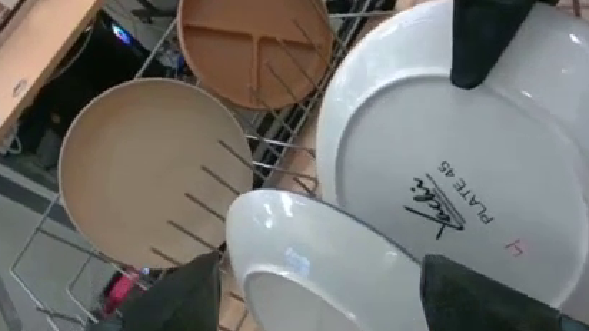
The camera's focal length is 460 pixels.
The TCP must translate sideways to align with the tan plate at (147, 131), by 5.8 in to the left.
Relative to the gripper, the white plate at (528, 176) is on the right.
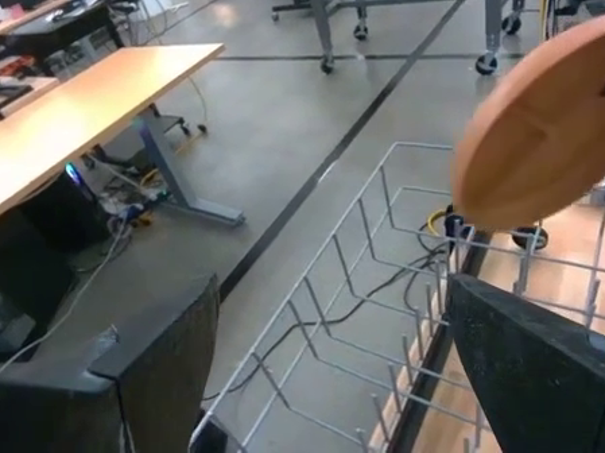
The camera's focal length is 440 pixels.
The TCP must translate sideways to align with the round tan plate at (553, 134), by 7.7 in to the right.
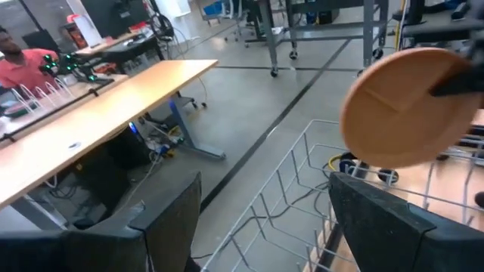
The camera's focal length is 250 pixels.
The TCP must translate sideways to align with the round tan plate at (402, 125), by 9.3 in to the right.
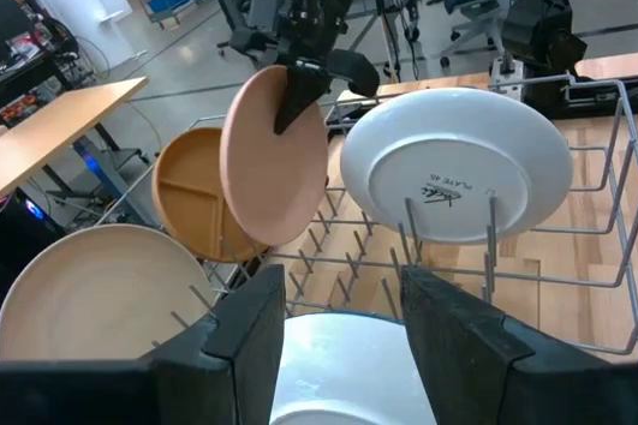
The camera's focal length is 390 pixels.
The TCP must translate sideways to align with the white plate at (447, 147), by 4.0 in to the right.
